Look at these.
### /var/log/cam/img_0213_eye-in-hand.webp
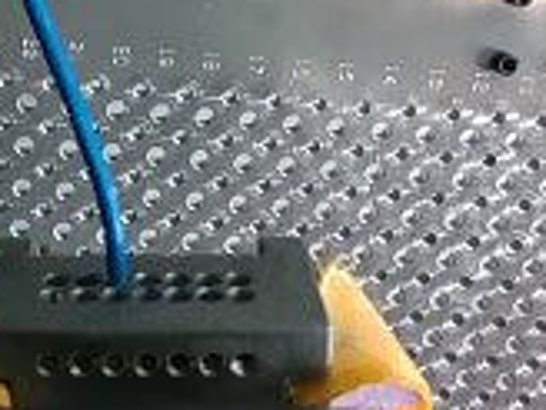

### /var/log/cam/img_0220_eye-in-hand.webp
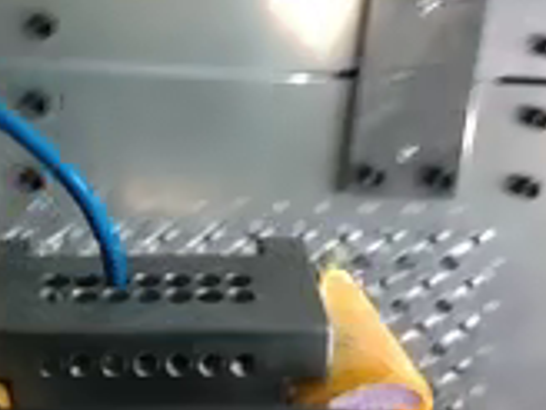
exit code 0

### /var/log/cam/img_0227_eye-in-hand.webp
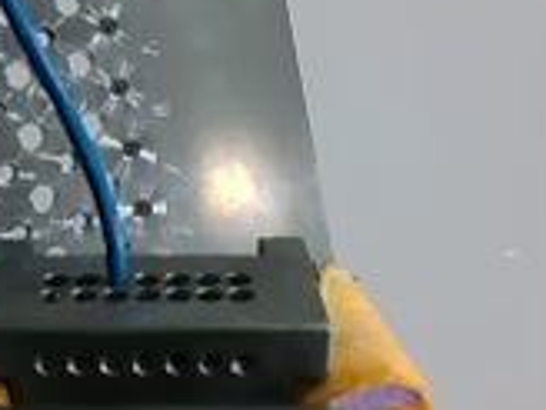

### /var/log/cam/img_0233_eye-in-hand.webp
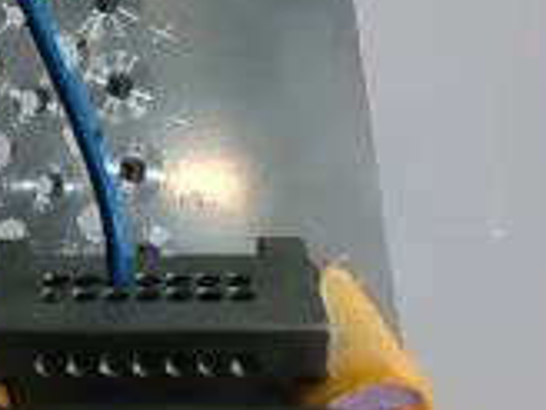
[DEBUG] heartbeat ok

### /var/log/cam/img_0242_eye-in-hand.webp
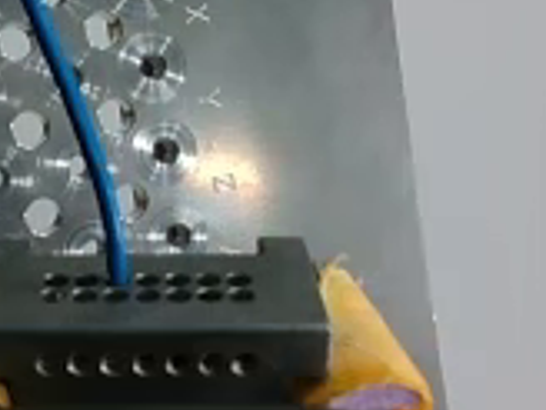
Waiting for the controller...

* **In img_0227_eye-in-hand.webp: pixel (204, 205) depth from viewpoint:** 328mm
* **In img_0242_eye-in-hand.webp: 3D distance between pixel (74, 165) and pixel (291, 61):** 58mm
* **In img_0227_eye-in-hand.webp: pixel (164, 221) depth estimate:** 324mm
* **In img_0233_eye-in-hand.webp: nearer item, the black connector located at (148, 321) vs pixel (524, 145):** The black connector located at (148, 321)
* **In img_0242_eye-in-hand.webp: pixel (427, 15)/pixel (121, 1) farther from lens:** Pixel (427, 15)
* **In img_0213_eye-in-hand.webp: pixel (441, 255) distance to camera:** 487mm
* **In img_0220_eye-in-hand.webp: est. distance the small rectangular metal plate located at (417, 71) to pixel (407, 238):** 73mm
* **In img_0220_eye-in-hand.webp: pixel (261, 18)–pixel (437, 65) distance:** 76mm
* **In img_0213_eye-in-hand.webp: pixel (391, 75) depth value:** 453mm
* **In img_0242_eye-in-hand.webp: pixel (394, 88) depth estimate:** 250mm
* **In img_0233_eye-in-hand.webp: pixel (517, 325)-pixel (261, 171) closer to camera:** Pixel (261, 171)
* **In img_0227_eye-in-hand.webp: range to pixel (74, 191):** 313mm
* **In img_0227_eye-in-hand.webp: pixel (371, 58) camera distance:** 350mm
